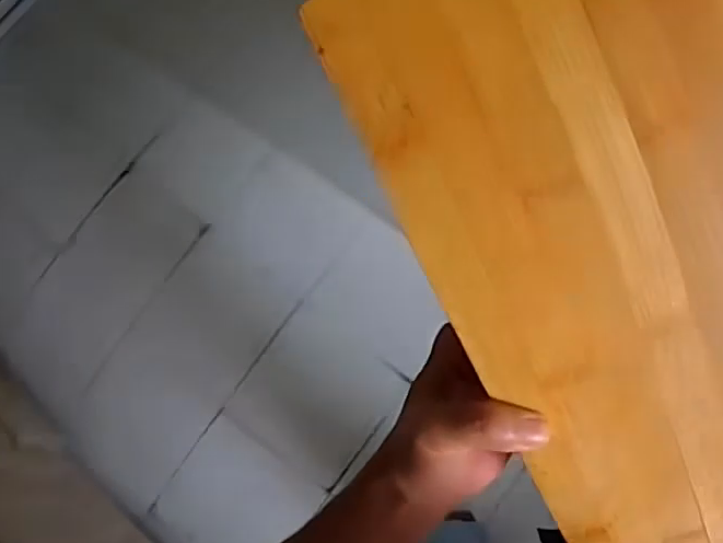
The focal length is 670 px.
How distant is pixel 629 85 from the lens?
217 millimetres

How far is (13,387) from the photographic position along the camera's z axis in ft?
4.407

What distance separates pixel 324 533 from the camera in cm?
36.0

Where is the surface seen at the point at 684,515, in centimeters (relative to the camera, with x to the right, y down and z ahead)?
(15.5, 12.2, 28.8)

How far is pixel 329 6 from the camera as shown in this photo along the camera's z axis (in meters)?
0.228

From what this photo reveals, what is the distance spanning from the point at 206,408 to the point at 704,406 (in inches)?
51.92

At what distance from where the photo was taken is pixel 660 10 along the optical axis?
20.3cm

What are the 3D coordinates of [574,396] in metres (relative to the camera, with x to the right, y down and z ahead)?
(0.089, 0.054, 0.272)

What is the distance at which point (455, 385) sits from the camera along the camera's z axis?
0.290 metres

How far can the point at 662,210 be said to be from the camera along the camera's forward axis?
231 millimetres

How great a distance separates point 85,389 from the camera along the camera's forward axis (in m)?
1.430

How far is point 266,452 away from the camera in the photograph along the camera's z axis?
1459 millimetres

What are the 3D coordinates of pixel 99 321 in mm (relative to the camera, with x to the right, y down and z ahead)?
(-618, 116, 1489)
